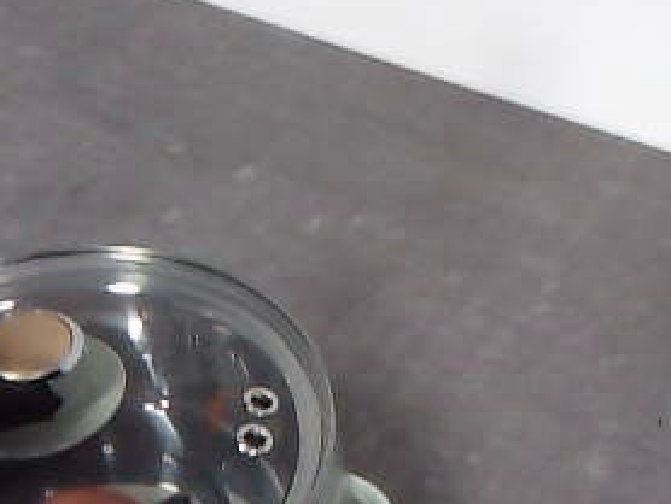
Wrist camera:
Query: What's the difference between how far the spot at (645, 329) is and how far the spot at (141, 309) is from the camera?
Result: Approx. 170 mm
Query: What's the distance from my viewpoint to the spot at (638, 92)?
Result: Approx. 859 mm
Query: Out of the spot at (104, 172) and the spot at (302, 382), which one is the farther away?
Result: The spot at (104, 172)
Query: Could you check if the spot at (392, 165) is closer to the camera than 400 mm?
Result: No
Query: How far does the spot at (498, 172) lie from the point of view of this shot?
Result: Approx. 850 mm
